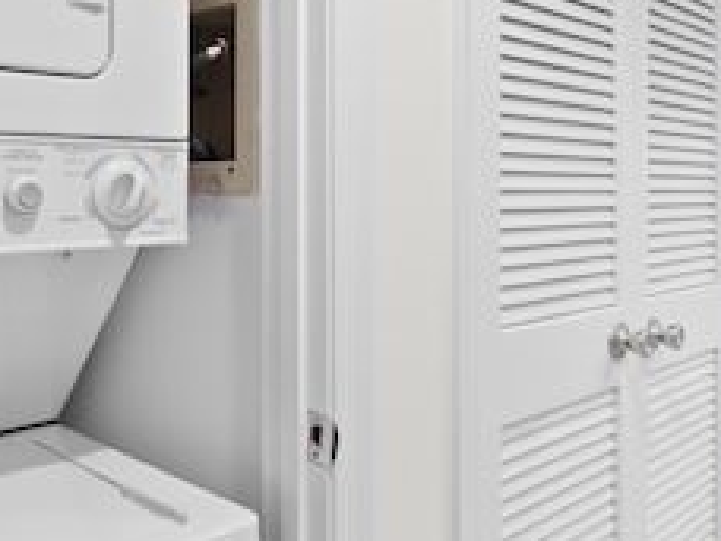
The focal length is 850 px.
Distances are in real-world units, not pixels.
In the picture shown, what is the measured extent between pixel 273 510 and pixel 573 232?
2.31 ft

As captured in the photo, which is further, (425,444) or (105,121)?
(425,444)

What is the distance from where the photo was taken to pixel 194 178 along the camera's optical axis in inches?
43.9

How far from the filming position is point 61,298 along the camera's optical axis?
3.56 ft

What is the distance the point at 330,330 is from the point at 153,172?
263 millimetres

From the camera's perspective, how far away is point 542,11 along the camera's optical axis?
1.32m

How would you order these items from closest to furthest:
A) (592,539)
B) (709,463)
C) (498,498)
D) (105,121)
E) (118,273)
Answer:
1. (105,121)
2. (118,273)
3. (498,498)
4. (592,539)
5. (709,463)

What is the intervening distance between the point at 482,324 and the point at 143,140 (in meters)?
0.56

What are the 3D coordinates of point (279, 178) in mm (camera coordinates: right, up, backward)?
(-93, 112, -1003)

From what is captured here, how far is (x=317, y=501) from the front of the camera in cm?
100

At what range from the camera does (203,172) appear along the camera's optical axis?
3.61 feet

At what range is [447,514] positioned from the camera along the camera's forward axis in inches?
47.2

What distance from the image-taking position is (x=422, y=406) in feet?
3.78

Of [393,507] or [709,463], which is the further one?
[709,463]

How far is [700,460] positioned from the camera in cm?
188

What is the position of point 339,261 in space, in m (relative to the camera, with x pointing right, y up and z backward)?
(-0.02, 0.01, -0.98)

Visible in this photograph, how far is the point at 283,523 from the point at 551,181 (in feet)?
2.25

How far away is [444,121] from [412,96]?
0.07 m

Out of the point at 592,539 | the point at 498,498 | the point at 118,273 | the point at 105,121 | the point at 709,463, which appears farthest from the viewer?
the point at 709,463

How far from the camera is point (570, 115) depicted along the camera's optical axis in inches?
55.0

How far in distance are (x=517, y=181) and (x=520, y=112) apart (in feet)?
0.35

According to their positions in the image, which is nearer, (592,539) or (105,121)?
(105,121)

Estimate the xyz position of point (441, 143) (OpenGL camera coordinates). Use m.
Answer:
(0.11, 0.18, -1.15)
